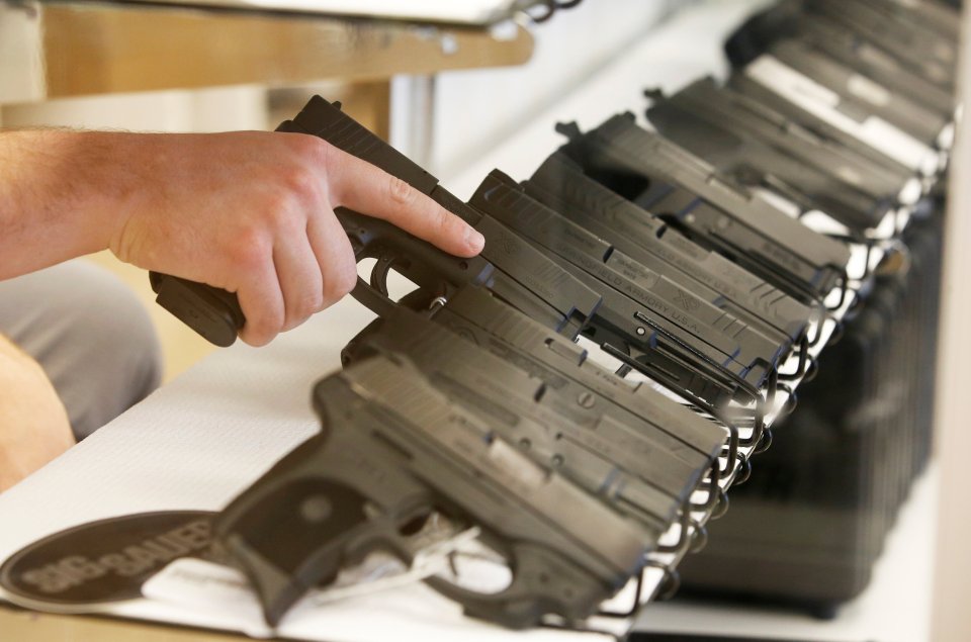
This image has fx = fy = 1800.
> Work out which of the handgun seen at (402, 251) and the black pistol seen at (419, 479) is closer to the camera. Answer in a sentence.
In this photo, of the handgun seen at (402, 251) and the black pistol seen at (419, 479), the one closer to the camera is the black pistol.
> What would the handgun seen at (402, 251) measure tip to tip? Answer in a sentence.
Lengthwise, the handgun seen at (402, 251) comes in at around 20.0 centimetres.
